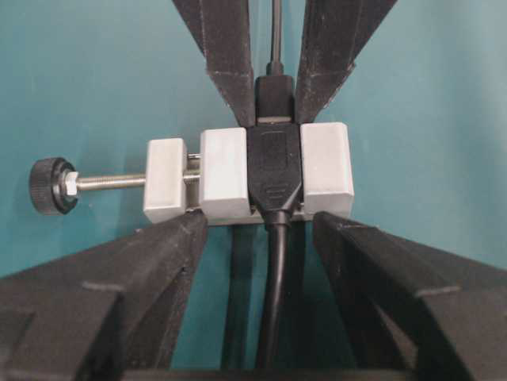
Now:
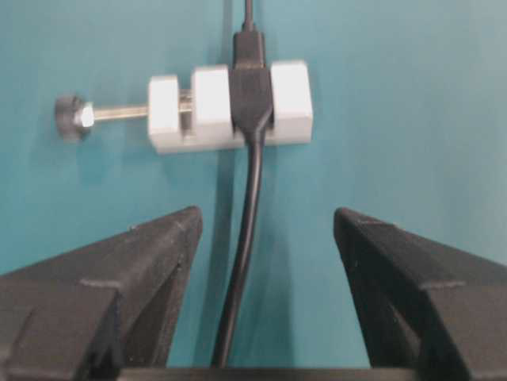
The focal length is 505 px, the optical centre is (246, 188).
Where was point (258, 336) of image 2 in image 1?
out of view
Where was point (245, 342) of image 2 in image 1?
out of view
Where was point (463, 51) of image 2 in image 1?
out of view
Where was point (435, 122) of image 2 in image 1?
out of view
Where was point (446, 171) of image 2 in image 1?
out of view
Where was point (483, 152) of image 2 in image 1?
out of view
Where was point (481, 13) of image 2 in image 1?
out of view
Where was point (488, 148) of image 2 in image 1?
out of view
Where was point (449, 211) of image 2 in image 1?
out of view
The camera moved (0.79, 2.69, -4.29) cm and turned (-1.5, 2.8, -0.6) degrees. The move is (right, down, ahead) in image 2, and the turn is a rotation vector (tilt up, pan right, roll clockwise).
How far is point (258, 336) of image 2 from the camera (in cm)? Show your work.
Match in image 1: out of view, so can't triangulate
Depth ≈ 20.1 cm
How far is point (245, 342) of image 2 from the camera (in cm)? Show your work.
Match in image 1: out of view, so can't triangulate
Depth ≈ 20.1 cm
